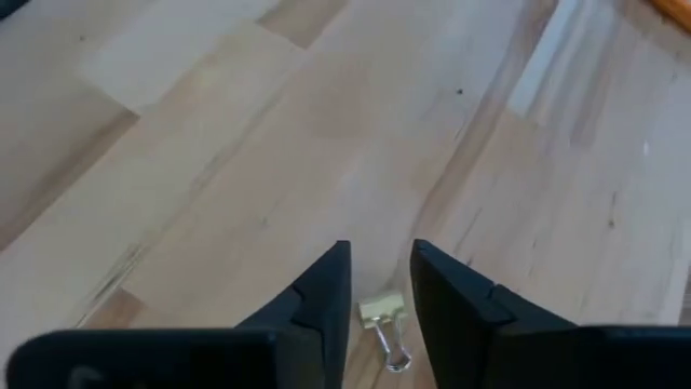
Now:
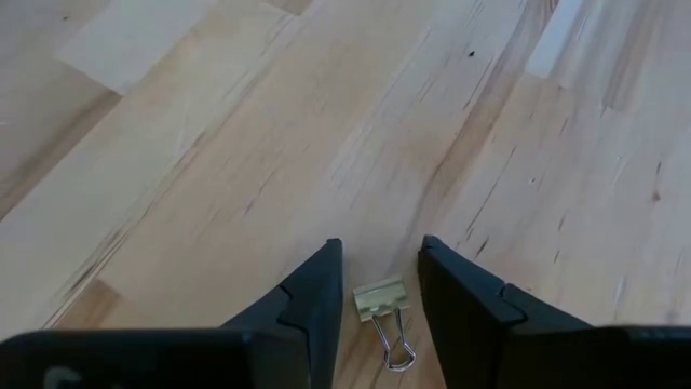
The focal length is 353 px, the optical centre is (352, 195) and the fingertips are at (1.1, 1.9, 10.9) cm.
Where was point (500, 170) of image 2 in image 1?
[484, 196]
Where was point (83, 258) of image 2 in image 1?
[107, 269]
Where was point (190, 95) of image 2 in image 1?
[205, 122]
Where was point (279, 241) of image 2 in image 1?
[290, 255]
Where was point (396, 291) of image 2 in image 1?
[395, 302]
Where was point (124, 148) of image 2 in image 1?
[143, 167]
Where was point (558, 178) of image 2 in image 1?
[532, 205]
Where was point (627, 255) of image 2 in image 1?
[585, 274]
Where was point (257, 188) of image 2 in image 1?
[271, 205]
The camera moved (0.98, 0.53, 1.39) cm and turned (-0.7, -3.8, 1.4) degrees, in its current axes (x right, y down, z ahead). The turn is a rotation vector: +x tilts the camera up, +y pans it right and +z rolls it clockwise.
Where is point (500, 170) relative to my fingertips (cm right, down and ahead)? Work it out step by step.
Same point in image 1: (484, 196)
Lens distortion: small
Without the rotation = (484, 196) rotated by (0.7, 3.8, -1.4) degrees = (511, 188)
Disparity in y = 188 - 170 = 18 px
Pixels from centre = 188 - 195 = -7 px
Depth = (focal length · move down - pixels from centre · move ahead) / disparity = (353 · 0.53 - (-7) · 1.39) / 18 = (187.09 - (-9.73)) / 18 = 196.82 / 18 = 10.9 cm
Right of the camera = (x - centre x) · depth / focal length = (500 - 352) · 10.9 / 353 = 4.6 cm
Down from the camera = (y - centre y) · depth / focal length = (170 - 195) · 10.9 / 353 = -0.8 cm
From the fingertips = (right, down, depth) - fingertips = (4.6, -0.8, 10.9) - (1.1, 1.9, 10.9) = (3.5, -2.7, 0.0) cm
Between the fingers? no
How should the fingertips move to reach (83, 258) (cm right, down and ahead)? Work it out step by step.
Same point in image 1: (107, 269)
Lens distortion: small
Without the rotation = (107, 269) rotated by (0.7, 3.8, -1.4) degrees = (142, 267)
Disparity in x = 142 - 83 = 59 px
Pixels from centre = 142 - 352 = -210 px
Depth = (focal length · move right - pixels from centre · move ahead) / disparity = (353 · 0.98 - (-210) · 1.39) / 59 = (345.94 - (-291.9)) / 59 = 637.84 / 59 = 10.8 cm
Right of the camera = (x - centre x) · depth / focal length = (83 - 352) · 10.8 / 353 = -8.2 cm
Down from the camera = (y - centre y) · depth / focal length = (258 - 195) · 10.8 / 353 = 1.9 cm
From the fingertips = (right, down, depth) - fingertips = (-8.2, 1.9, 10.8) - (1.1, 1.9, 10.9) = (-9.3, 0.0, -0.1) cm
Between the fingers? no
